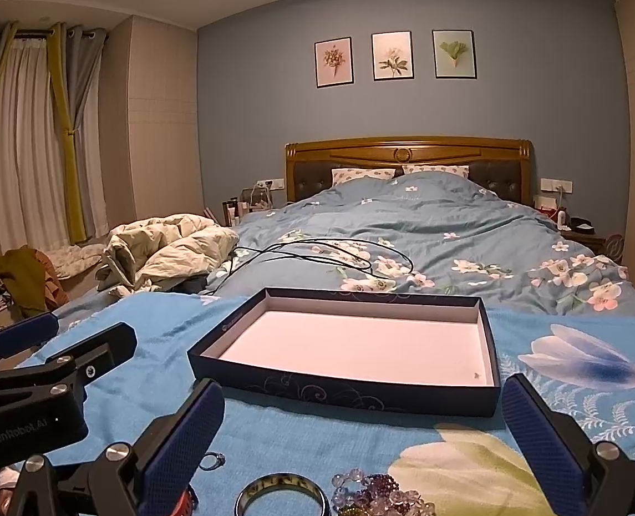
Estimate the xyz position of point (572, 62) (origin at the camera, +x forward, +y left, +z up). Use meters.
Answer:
(1.631, -1.747, 1.481)

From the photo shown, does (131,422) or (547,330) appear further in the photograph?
(547,330)

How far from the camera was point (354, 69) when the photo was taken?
2.285 meters

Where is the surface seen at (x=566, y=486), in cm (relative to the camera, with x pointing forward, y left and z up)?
(5.0, -5.7, -5.3)

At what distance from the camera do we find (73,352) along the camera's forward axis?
0.376ft

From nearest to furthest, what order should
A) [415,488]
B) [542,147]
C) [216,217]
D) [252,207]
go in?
[415,488], [542,147], [252,207], [216,217]

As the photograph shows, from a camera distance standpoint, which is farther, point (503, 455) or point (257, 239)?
point (257, 239)

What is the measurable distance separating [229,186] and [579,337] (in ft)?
9.764

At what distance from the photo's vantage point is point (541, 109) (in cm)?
185.2

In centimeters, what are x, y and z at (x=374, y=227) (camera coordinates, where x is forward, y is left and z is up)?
(120.9, -20.1, 10.9)

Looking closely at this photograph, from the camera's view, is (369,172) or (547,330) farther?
(369,172)

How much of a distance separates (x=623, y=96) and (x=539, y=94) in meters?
0.726

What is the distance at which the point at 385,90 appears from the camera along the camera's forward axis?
2.255 meters

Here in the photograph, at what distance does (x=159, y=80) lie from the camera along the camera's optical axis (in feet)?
7.790

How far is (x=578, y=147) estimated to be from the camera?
5.942 feet

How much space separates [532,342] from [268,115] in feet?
8.953

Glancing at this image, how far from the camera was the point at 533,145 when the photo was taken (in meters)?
1.956

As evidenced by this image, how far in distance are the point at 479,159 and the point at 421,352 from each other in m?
2.142

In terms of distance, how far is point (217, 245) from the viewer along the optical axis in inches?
43.17

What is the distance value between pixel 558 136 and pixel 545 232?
143.2cm

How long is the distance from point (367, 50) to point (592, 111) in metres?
1.729

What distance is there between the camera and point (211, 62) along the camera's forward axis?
2.682 m

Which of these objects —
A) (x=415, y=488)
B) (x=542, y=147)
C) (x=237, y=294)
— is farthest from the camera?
(x=542, y=147)
